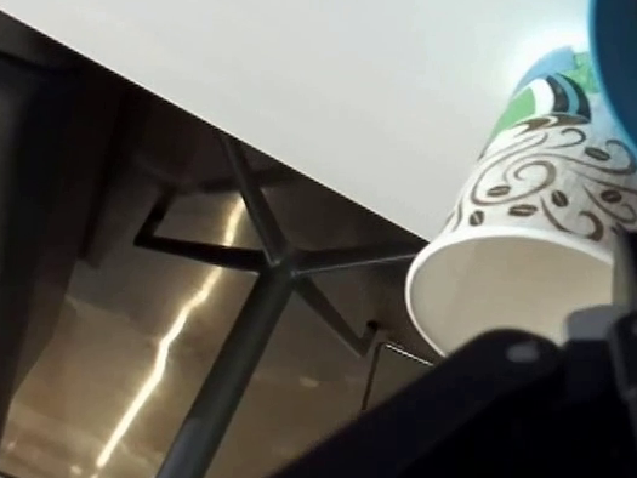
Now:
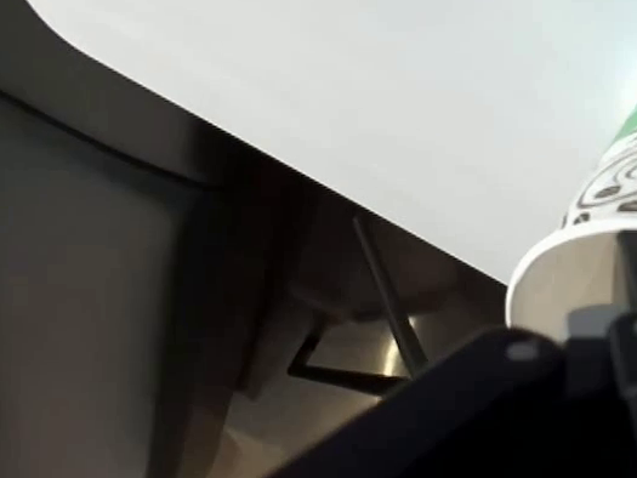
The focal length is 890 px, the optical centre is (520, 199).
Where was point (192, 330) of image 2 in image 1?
[35, 213]
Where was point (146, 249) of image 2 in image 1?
out of view
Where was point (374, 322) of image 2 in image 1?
[222, 193]
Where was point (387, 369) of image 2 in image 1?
[231, 238]
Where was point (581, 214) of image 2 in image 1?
[476, 211]
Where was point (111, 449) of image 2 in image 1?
out of view
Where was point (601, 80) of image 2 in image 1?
[485, 53]
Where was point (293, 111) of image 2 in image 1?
[177, 54]
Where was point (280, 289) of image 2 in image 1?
[122, 159]
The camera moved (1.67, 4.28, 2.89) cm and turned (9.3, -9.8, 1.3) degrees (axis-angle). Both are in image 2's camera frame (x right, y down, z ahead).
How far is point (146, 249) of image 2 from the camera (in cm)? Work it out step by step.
In image 1: out of view, so can't triangulate
Depth by eye ≈ 95.6 cm
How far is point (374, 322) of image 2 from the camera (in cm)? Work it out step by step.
In image 1: (222, 193)
Lens distortion: small
Without the rotation = (222, 193) rotated by (-9.3, 9.8, -1.3) degrees = (383, 341)
Disparity in y = 341 - 322 = 19 px
Pixels from centre = 341 - 199 = 142 px
Depth = (focal length · move down - pixels from centre · move ahead) / disparity = (890 · 4.28 - 142 · 2.89) / 19 = (3809.2 - 410.38) / 19 = 3398.82 / 19 = 178.9 cm
